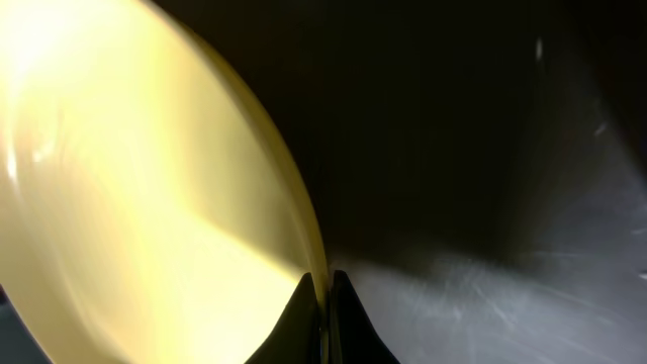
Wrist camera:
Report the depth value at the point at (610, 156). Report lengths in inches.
Close to 2.8 inches.
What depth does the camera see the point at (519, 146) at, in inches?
It's roughly 3.1 inches from the lens.
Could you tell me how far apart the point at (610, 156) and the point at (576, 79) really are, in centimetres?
1.9 centimetres or so.
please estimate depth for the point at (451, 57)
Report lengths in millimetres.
79 millimetres from the camera.
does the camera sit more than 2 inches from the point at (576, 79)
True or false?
True.
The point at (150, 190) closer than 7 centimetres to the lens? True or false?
False.
